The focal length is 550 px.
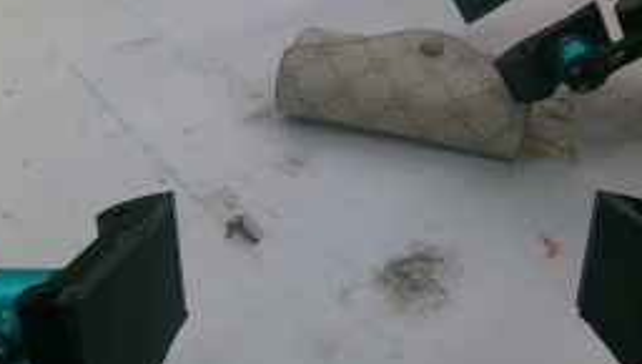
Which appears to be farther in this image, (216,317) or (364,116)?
(364,116)

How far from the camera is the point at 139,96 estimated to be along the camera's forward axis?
10.66 inches

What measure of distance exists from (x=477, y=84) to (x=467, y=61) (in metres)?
0.015

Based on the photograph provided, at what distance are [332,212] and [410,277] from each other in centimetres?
4.2

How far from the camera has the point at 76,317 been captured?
0.222 feet

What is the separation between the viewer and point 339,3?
0.350 metres

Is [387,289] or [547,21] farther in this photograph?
[547,21]

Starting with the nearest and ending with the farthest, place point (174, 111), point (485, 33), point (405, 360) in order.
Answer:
1. point (405, 360)
2. point (174, 111)
3. point (485, 33)

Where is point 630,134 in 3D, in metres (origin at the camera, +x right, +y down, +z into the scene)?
(0.146, -0.022, 0.255)

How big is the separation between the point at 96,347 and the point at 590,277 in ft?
0.290

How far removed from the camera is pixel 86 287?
0.070 meters

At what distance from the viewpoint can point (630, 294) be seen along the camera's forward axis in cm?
8.9

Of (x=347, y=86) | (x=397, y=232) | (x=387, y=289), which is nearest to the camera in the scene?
(x=387, y=289)

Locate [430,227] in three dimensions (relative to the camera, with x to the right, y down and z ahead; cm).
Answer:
(4.2, 1.8, 20.8)

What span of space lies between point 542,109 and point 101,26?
0.816ft

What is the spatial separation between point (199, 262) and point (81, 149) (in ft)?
0.286

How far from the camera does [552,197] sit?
222 mm

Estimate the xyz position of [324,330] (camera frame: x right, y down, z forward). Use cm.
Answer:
(0.1, 4.8, 17.3)

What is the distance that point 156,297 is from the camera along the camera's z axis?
92 mm

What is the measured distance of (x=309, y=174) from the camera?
0.755ft

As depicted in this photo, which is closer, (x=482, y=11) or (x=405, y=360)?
(x=405, y=360)

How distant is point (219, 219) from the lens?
209 mm

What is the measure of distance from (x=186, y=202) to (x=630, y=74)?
0.803ft
